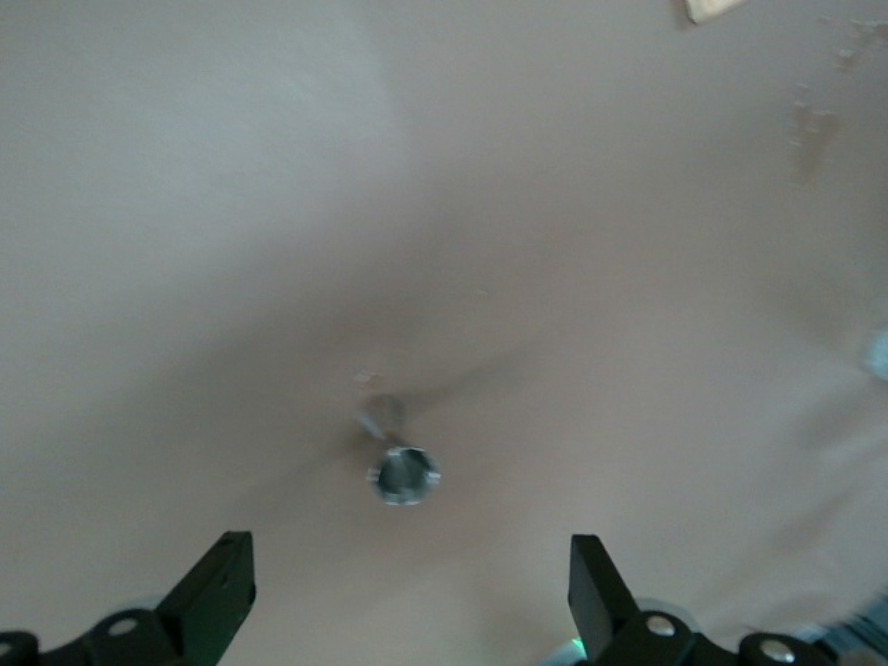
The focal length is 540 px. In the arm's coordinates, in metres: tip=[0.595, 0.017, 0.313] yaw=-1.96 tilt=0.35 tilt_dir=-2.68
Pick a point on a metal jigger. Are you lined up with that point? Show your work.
Metal jigger: at (405, 475)
Where the gripper would land: (333, 300)
Offset right in the picture: about 0.038 m
Offset up in the picture: about -0.119 m
Picture right, in the arm's axes = (cos(yaw), sin(yaw)) = (cos(-1.96), sin(-1.96)) = (-0.379, -0.925)
Picture up, in the arm's axes = (-sin(yaw), cos(yaw)) = (0.925, -0.379)
Move = offset right * picture right + offset up * picture up = 0.038 * (-0.379, -0.925) + (-0.119) * (0.925, -0.379) = (-0.124, 0.010) m
Goal = tip + move = (0.595, 0.017) + (-0.124, 0.010) = (0.471, 0.027) m
Distance to move = sqrt((-0.124)^2 + 0.010^2) = 0.124 m
Lined up (within 0.02 m)? 0.124 >= 0.02, so no
